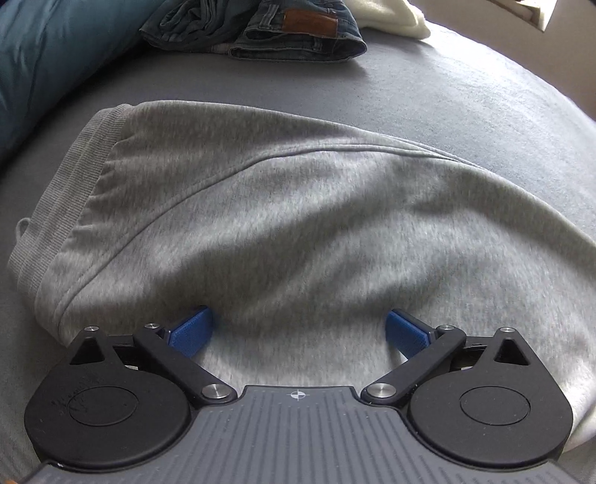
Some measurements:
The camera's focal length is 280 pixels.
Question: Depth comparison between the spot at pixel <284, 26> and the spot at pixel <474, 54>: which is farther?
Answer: The spot at pixel <474, 54>

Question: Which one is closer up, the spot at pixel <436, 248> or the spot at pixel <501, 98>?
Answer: The spot at pixel <436, 248>

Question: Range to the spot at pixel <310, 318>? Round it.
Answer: 13 cm

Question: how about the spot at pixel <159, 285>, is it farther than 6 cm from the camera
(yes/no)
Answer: Yes

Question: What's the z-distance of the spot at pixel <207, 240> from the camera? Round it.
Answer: 13 cm

